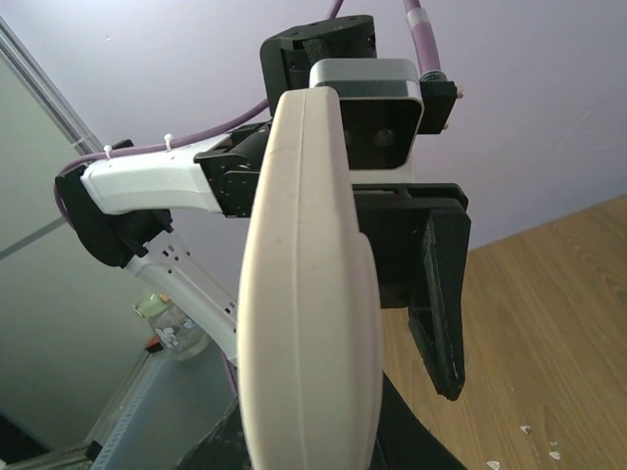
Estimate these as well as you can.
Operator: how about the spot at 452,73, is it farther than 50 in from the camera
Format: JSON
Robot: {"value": false}
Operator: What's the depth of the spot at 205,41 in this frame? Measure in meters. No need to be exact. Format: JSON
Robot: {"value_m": 0.63}
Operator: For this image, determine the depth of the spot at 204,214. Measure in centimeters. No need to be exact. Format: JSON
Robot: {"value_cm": 79}
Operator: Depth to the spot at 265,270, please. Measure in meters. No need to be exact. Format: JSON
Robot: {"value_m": 0.06}
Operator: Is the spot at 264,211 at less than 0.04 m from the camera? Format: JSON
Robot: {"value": false}
